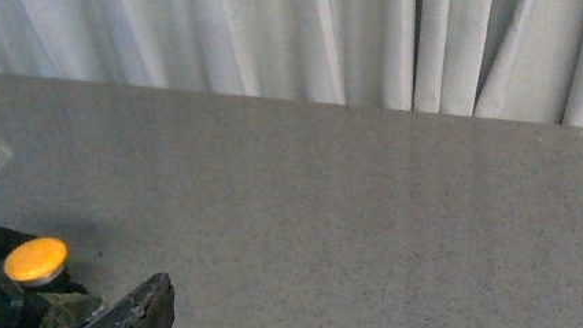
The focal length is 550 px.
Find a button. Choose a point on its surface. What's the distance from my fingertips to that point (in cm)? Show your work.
Where the fingertips would meet: pixel (398, 292), depth ≈ 10.0 cm
Button: pixel (34, 261), depth ≈ 35.2 cm
Ahead = object depth − fingertip depth = 35.2 − 10.0 = 25.2 cm
Right of the fingertips ≈ -21.6 cm
Down from the fingertips ≈ 3.7 cm
Distance = √(ahead² + right² + down²) = √(25.2² + (-21.6)² + 3.7²) = 33.4 cm
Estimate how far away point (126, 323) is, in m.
0.08
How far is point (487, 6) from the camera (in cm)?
57.6
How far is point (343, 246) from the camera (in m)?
0.47
